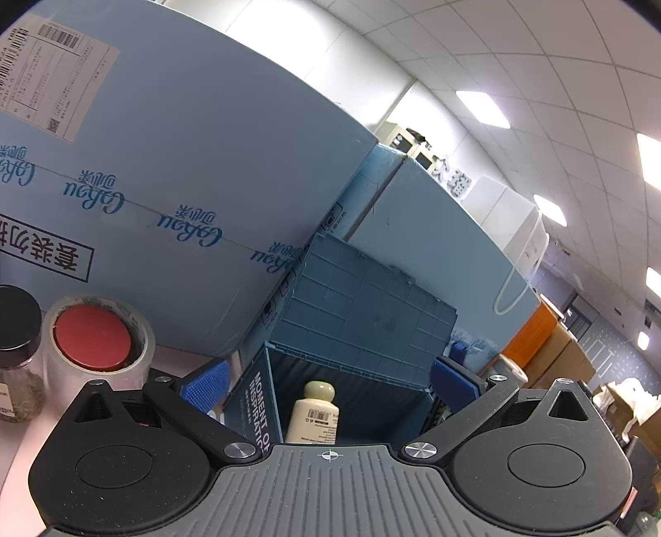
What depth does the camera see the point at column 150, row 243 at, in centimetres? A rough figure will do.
It's about 22 centimetres away.
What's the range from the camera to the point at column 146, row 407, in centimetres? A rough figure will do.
About 8 centimetres.
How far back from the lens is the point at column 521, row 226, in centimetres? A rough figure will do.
Roughly 38 centimetres.
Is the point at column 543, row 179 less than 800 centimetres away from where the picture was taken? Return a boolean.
true
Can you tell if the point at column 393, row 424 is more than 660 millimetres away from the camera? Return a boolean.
false
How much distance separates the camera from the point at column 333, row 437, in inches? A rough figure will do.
The camera is 10 inches from the point at column 333, row 437.
